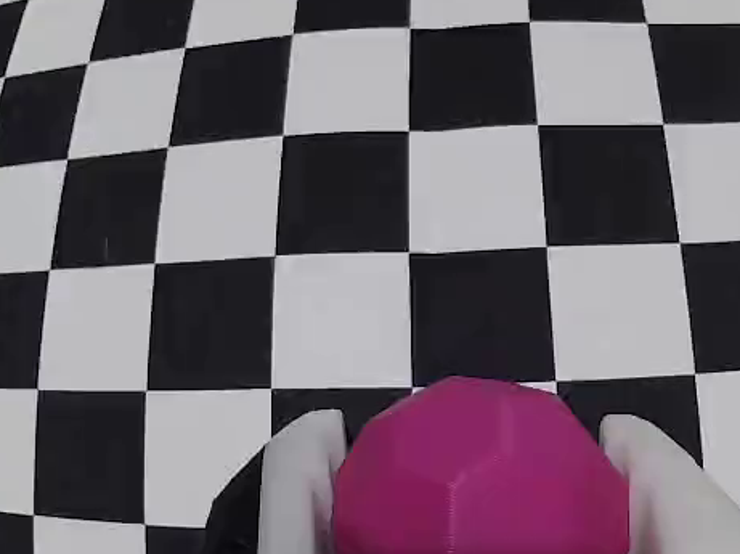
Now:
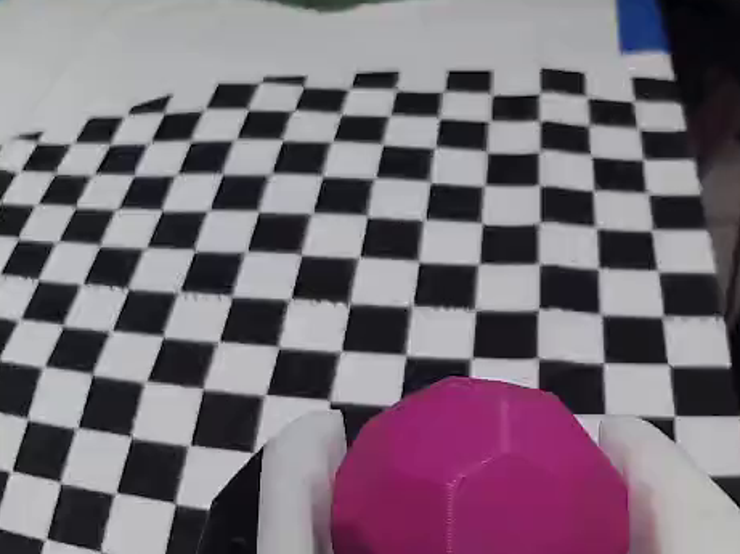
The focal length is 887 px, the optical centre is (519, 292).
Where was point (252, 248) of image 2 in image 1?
out of view
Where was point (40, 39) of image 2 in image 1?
out of view
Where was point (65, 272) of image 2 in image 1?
out of view
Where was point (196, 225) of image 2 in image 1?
out of view
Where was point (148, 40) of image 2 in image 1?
out of view
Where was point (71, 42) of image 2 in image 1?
out of view
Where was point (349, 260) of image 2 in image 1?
out of view
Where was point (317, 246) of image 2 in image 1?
out of view
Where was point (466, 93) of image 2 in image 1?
out of view
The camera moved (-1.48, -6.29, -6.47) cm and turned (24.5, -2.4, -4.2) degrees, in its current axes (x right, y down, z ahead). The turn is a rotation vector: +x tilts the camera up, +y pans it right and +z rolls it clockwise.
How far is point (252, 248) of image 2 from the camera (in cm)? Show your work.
In image 1: out of view, so can't triangulate
Depth: about 29.4 cm
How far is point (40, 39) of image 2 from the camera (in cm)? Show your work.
In image 1: out of view, so can't triangulate
Depth: about 39.0 cm
